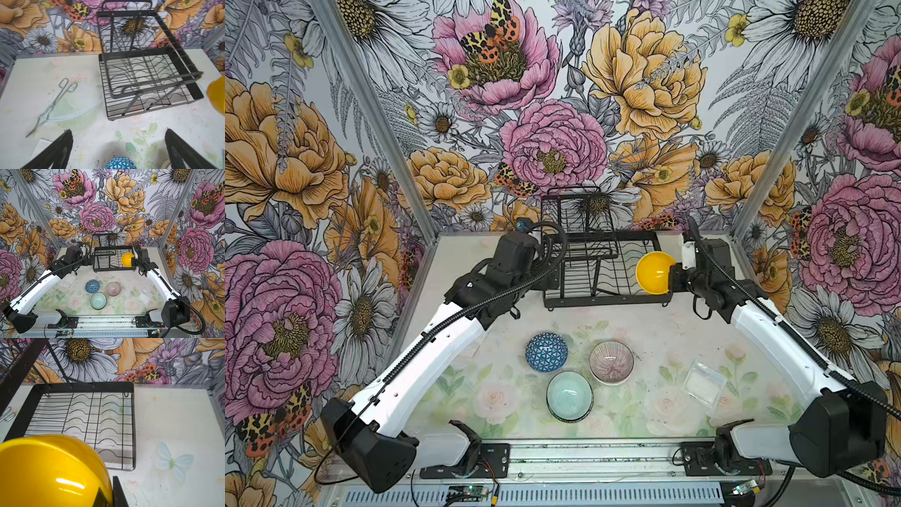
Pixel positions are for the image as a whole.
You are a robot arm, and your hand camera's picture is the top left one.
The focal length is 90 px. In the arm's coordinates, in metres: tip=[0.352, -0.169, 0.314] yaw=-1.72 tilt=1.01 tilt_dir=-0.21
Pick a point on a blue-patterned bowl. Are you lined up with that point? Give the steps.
Blue-patterned bowl: at (119, 163)
Where the gripper would land if lowered straight down: (110, 141)
Offset right in the picture ~ 0.024 m
Offset up in the picture ~ -0.050 m
Picture right, in the arm's axes = (cos(yaw), sin(yaw)) = (cos(-1.72), sin(-1.72)) = (-0.149, -0.989)
Picture up, in the arm's axes = (-sin(yaw), cos(yaw)) = (0.989, -0.149)
Move = offset right * picture right + offset up * picture up = 0.024 * (-0.149, -0.989) + (-0.050) * (0.989, -0.149) = (-0.053, -0.016) m
Goal = tip + move = (0.352, -0.169) + (-0.053, -0.016) = (0.299, -0.185) m
Length of the move = sqrt((-0.053)**2 + (-0.016)**2) = 0.055 m
Lined up (within 0.02 m)? 0.055 >= 0.02, so no
